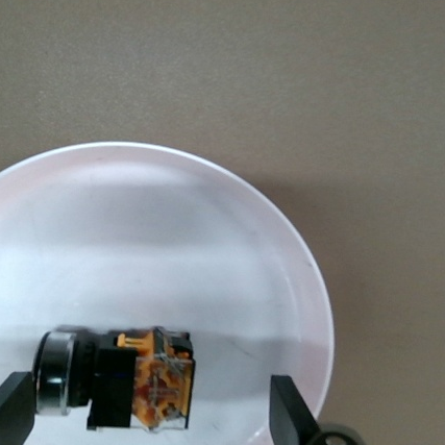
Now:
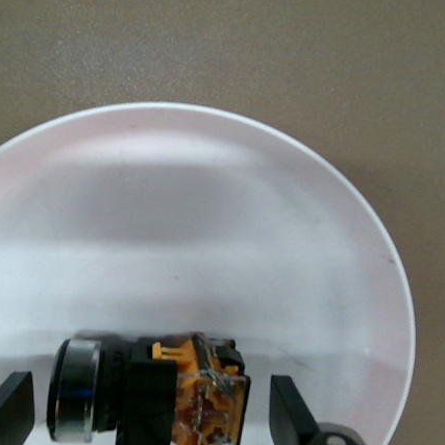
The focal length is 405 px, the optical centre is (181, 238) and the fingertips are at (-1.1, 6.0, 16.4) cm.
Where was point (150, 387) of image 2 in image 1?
[114, 369]
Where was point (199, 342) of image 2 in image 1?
[158, 334]
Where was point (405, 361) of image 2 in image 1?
[327, 349]
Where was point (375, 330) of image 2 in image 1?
[303, 324]
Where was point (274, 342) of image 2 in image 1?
[222, 334]
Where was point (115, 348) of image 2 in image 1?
[87, 339]
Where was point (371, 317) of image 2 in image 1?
[299, 312]
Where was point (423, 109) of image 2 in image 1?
[337, 141]
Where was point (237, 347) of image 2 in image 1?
[190, 338]
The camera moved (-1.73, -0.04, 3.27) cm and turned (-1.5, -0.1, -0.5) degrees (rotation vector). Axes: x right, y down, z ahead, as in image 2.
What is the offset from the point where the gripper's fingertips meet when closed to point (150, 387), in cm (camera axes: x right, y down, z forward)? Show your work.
Same point in image 1: (114, 369)
Lens distortion: small
Corrected for the turn = (114, 369) rotated by (1.5, 0.1, 0.5) degrees = (114, 357)
Shift in x = 114 − 150 = -36 px
Pixels from centre = 114 − 181 = -67 px
Depth = (focal length × move right − pixels from centre × move ahead) ÷ shift = (405 × (-1.73) − (-67) × 3.27) ÷ (-36) = (-700.65 − (-219.09)) ÷ (-36) = -481.56 ÷ (-36) = 13.4 cm
Right of the camera = (x − centre x) × depth ÷ focal length = (150 − 181) × 13.4 ÷ 405 = -1.0 cm
Down from the camera = (y − centre y) × depth ÷ focal length = (387 − 238) × 13.4 ÷ 405 = 4.9 cm
Offset = (right, down, depth) − fingertips = (-1.0, 4.9, 13.4) − (-1.1, 6.0, 16.4) = (0.1, -1.1, -3.0) cm
Between the fingers? maybe
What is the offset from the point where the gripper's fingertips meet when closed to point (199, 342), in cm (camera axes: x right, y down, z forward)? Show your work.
Same point in image 1: (158, 334)
Lens distortion: small
Corrected for the turn = (158, 334) rotated by (1.5, 0.1, 0.5) degrees = (158, 323)
Shift in x = 158 − 199 = -41 px
Pixels from centre = 158 − 181 = -23 px
Depth = (focal length × move right − pixels from centre × move ahead) ÷ shift = (405 × (-1.73) − (-23) × 3.27) ÷ (-41) = (-700.65 − (-75.21)) ÷ (-41) = -625.44 ÷ (-41) = 15.3 cm
Right of the camera = (x − centre x) × depth ÷ focal length = (199 − 181) × 15.3 ÷ 405 = 0.7 cm
Down from the camera = (y − centre y) × depth ÷ focal length = (342 − 238) × 15.3 ÷ 405 = 3.9 cm
Offset = (right, down, depth) − fingertips = (0.7, 3.9, 15.3) − (-1.1, 6.0, 16.4) = (1.8, -2.1, -1.1) cm
Between the fingers? no
